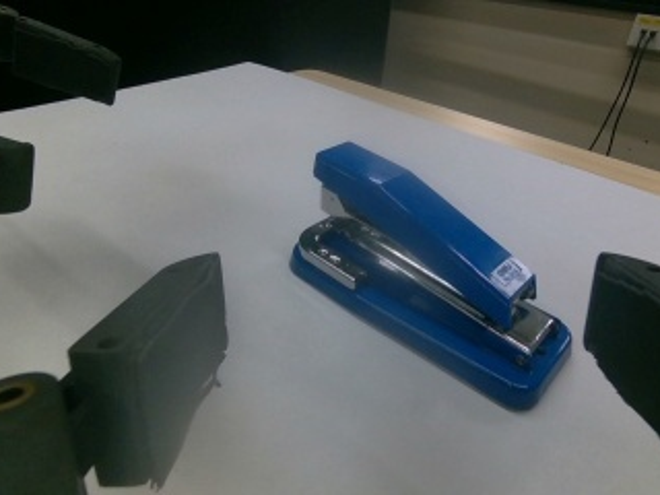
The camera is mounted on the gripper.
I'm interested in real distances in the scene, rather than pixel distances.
What's the as-the-crow-flies distance from point (306, 256) to point (54, 180)?

19.8 cm

From where this photo was taken, how far away is point (137, 471)?

6.9 cm

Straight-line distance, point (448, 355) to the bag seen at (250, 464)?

I can't see the bag here.

What's the depth to the blue stapler seen at (427, 265)?

18.4 cm

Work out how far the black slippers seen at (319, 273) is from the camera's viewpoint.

I can't find the black slippers in this picture.

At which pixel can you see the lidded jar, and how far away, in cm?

I can't answer that: there isn't a lidded jar in the photo.

